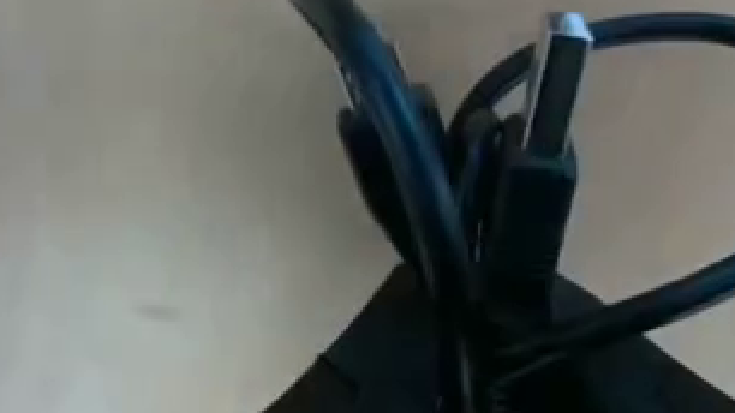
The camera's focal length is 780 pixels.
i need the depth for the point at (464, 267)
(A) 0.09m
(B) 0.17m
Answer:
A
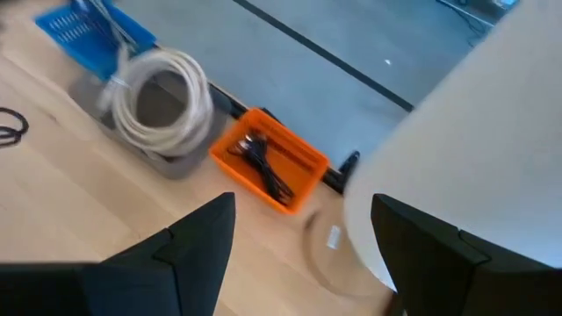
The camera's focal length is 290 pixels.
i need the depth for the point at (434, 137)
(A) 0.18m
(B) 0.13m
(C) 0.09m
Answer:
A
